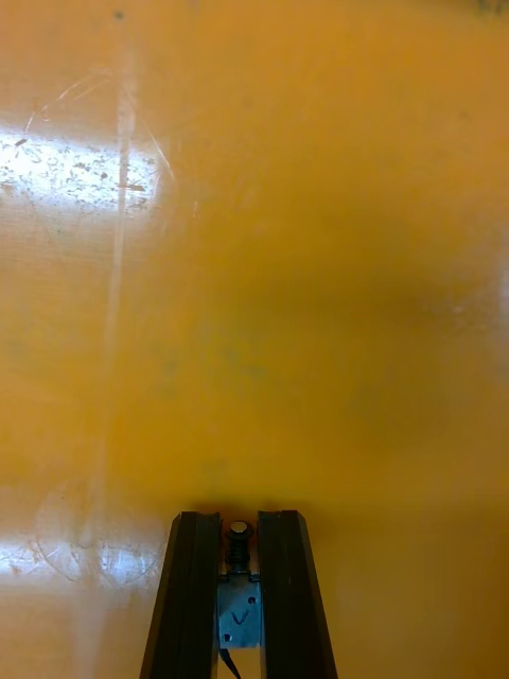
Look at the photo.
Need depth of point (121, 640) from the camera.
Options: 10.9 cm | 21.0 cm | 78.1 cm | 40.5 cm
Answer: 10.9 cm
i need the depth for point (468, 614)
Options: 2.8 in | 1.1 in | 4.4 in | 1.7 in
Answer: 4.4 in
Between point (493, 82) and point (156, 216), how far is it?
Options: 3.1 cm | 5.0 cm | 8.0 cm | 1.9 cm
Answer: 8.0 cm
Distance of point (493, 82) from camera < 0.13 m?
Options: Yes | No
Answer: Yes
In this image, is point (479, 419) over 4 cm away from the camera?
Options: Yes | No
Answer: Yes
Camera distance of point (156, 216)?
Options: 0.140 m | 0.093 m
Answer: 0.093 m
